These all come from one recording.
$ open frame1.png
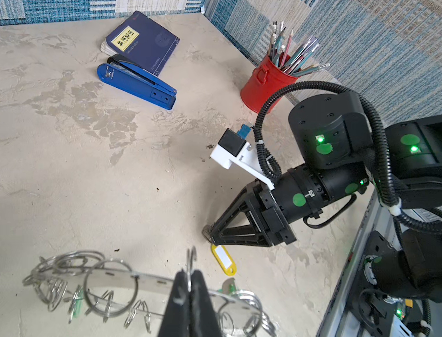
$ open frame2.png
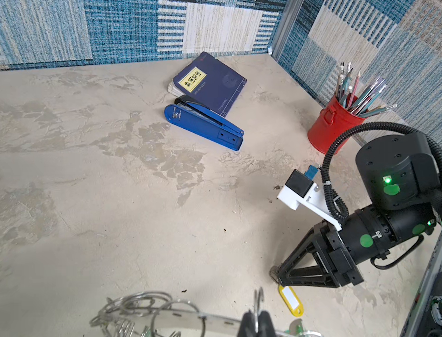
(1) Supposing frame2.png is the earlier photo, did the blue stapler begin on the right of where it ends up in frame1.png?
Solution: yes
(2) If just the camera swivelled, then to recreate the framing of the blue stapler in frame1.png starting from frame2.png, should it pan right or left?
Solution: right
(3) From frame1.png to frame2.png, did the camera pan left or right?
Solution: left
